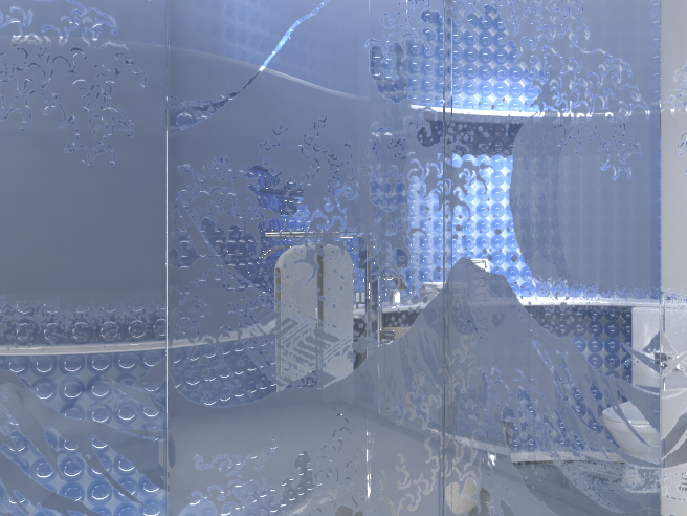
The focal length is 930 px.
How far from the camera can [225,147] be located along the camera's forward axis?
318cm

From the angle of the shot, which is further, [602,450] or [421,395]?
[602,450]

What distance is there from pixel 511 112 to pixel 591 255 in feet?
2.25

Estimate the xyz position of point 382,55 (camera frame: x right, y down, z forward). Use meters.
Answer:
(0.15, -0.75, 3.42)

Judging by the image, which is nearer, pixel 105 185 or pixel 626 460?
pixel 105 185

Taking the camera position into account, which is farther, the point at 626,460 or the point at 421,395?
the point at 626,460

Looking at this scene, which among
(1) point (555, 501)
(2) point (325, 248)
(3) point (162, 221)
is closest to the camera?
(3) point (162, 221)

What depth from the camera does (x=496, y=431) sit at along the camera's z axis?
3631mm

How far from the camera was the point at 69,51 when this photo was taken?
2.99 metres

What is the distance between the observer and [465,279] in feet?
11.7

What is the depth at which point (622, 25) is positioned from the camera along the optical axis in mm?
3835

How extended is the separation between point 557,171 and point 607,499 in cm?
138

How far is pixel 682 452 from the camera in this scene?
12.5 ft

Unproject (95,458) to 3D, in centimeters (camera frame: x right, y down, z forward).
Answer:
(-80, 65, 306)

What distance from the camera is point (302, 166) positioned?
3297 mm

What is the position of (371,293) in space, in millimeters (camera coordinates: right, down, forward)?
(103, 129, 3422)

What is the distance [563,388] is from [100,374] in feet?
6.01

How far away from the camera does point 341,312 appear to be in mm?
3375

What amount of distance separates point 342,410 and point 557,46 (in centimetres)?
168

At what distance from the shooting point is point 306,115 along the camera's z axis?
3299 mm

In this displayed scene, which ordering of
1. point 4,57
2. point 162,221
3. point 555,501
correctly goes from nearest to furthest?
point 4,57
point 162,221
point 555,501

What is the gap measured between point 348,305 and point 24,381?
1.12 meters

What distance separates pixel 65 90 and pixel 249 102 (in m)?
0.61
